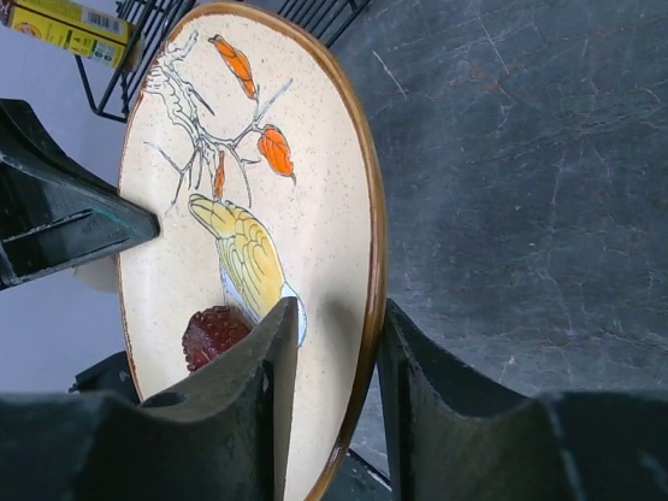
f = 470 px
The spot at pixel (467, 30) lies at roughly 0.34 m from the camera.
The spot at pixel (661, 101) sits 0.24 m from the camera.
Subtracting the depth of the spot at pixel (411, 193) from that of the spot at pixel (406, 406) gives -0.28 m.
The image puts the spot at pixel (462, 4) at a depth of 0.35 m.
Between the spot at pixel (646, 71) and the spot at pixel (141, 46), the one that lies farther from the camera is the spot at pixel (141, 46).
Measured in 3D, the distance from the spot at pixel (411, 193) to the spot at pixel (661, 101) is 0.17 m.
